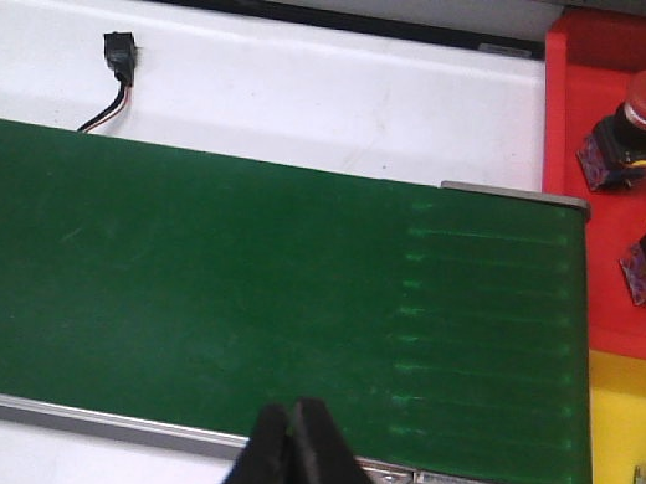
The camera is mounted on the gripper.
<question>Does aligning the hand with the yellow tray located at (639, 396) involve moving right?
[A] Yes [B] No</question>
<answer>A</answer>
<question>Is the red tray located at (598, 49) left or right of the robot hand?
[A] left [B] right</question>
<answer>B</answer>
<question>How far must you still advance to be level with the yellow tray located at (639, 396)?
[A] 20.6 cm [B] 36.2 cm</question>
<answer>A</answer>
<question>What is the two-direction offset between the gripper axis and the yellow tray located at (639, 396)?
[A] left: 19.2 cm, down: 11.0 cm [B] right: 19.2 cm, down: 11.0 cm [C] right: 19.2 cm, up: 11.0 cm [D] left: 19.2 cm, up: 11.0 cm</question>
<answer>B</answer>
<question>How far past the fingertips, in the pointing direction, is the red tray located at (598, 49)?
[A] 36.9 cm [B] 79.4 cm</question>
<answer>A</answer>
